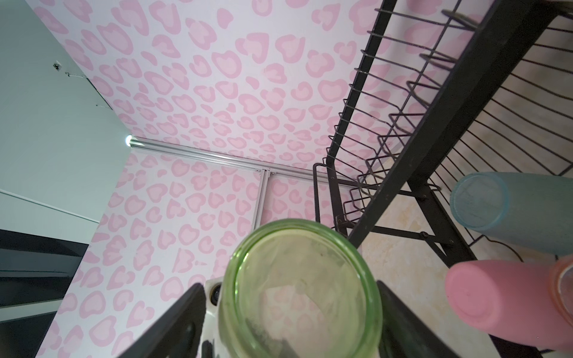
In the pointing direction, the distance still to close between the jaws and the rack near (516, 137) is 0.232 m.
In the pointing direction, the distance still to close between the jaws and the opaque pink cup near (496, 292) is 0.064 m.
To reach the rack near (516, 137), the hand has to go right.
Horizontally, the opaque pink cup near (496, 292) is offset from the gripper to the right.
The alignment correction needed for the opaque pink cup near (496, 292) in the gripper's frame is 0.200 m right and 0.086 m down.
